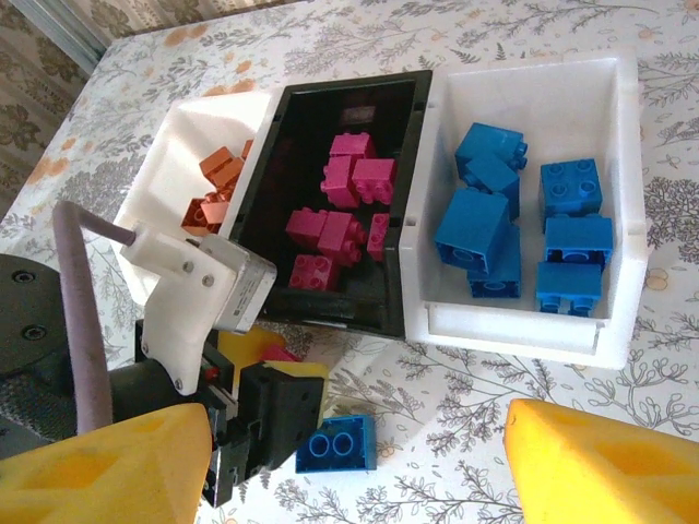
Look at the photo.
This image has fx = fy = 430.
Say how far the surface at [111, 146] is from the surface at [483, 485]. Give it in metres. roughly 0.558 metres
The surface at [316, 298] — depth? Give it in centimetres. roughly 28.8 centimetres
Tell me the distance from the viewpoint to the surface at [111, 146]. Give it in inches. roughly 21.3 inches
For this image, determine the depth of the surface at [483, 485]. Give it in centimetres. roughly 24.7 centimetres
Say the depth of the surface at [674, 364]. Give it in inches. roughly 9.5 inches
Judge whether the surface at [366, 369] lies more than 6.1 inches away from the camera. yes
